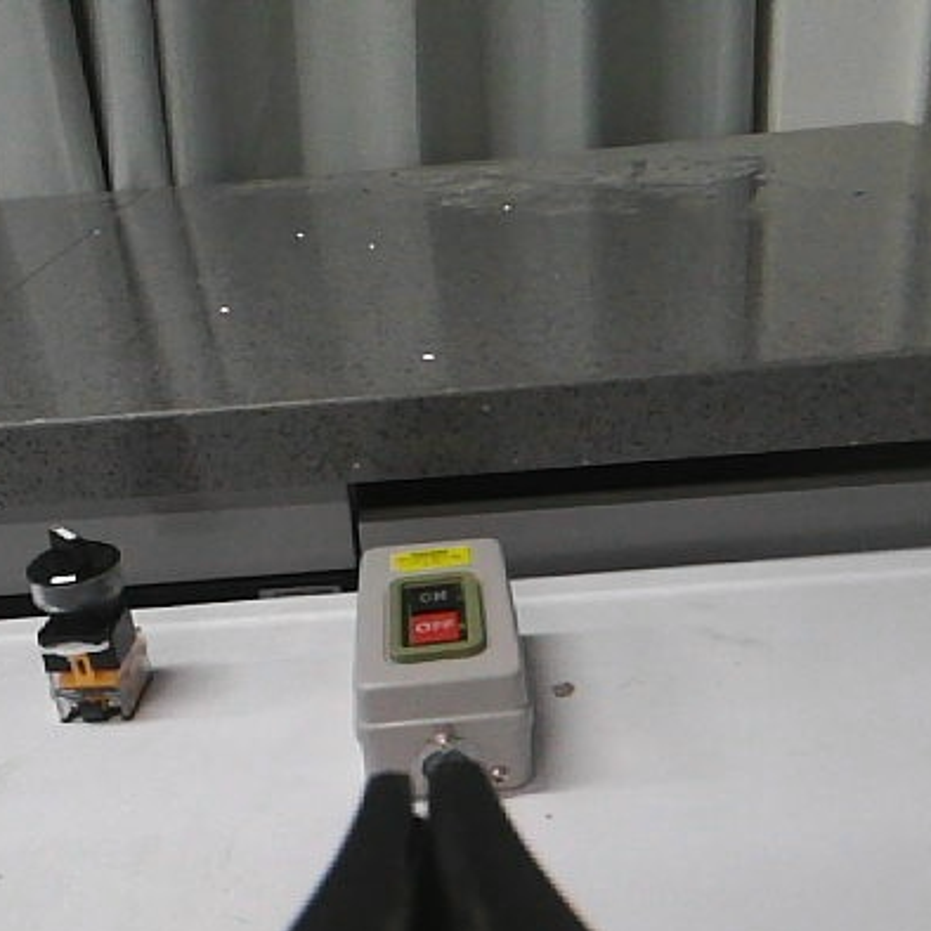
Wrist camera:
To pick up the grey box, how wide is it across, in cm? 5.8
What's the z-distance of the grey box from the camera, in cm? 38.6
